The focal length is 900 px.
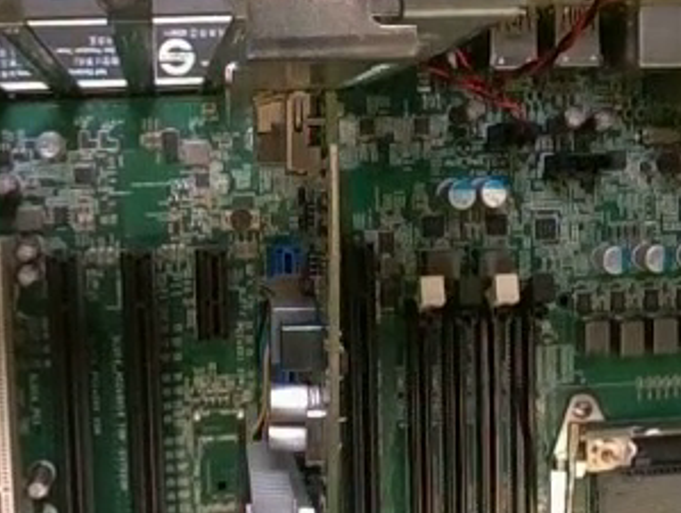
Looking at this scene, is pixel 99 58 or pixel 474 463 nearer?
pixel 99 58

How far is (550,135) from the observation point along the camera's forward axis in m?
0.267

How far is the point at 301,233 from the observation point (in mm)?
257

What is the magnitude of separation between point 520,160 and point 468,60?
3.4 cm

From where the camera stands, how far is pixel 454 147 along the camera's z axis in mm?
264

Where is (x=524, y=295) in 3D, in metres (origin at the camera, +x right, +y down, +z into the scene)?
(0.050, 0.011, 0.256)

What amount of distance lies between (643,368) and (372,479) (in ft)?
0.287

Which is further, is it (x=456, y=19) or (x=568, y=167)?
(x=568, y=167)

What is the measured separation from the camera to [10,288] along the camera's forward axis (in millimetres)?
236

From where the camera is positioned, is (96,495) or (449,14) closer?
(449,14)

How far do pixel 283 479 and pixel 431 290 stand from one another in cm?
11.7

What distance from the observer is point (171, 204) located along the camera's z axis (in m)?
0.249

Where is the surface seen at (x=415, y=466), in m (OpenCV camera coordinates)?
(0.021, 0.060, 0.264)

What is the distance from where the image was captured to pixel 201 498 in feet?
0.839

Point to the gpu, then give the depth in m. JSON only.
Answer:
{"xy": [290, 432], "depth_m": 0.138}

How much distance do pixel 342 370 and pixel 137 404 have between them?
5.9 centimetres

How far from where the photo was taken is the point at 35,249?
0.768 ft

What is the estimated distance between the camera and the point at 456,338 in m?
0.262
